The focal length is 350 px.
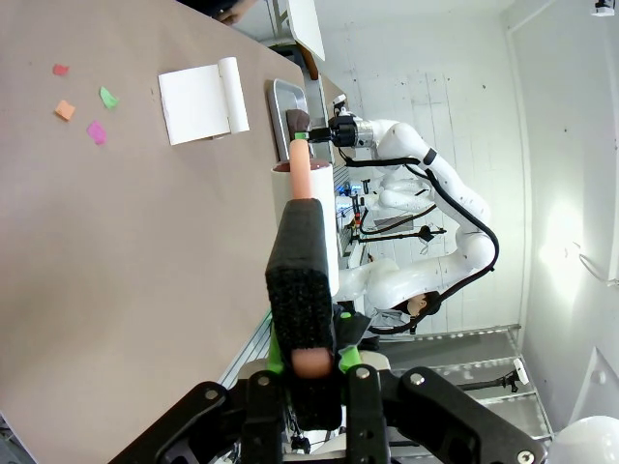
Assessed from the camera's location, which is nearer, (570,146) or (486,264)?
(486,264)

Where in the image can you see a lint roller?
(309, 188)

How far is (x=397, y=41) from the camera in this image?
3.343m

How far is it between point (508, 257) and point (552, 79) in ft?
7.170

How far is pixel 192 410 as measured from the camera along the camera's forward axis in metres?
0.091

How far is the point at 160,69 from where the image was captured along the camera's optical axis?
0.406 metres

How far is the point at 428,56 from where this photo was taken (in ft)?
10.907

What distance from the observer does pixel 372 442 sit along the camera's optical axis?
0.076m

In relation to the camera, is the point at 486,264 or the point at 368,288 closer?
the point at 486,264

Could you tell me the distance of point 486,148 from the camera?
11.507 ft

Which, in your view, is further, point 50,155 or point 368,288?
point 368,288

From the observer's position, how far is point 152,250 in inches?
15.45

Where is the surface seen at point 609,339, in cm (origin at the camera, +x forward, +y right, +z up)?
(191.1, 222.0, -67.9)

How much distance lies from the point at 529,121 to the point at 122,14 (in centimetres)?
392.3

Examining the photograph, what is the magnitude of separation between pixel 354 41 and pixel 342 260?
2.656 metres

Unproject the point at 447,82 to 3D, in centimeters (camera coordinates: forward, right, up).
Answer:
(338.4, 145.3, 185.3)

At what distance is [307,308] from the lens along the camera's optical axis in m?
0.103

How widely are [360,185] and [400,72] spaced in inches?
64.03
